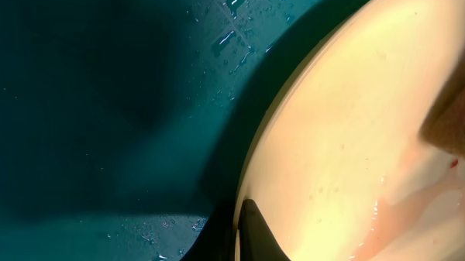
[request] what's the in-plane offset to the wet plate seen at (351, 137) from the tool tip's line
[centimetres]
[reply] 4.8 right, then 2.2 up
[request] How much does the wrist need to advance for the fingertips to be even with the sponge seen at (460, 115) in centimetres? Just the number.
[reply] 3.1
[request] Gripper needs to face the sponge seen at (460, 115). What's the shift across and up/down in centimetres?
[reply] 10.1 right, then 2.6 up
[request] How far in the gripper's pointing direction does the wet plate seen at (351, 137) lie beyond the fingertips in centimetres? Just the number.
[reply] 1.8
